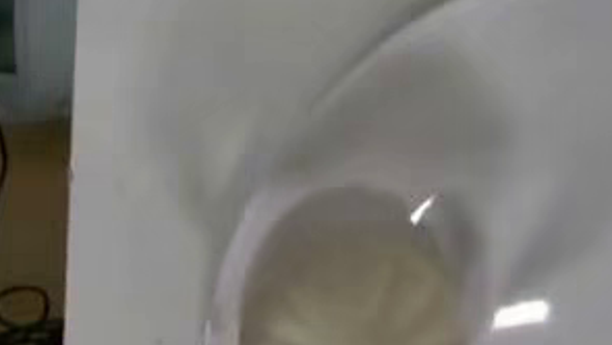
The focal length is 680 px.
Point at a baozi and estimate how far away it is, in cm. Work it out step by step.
Pixel: (353, 331)
Edge pixels: (243, 308), (459, 308)
Size in the image = 459 - 243 = 216 px
Real size ~ 7.2 cm
Distance from the camera = focal length * real size / size in the image = 680 * 7.2 / 216 = 22.7 cm
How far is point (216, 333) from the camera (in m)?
0.253
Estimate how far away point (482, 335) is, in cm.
26.2
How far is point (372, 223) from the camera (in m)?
0.254
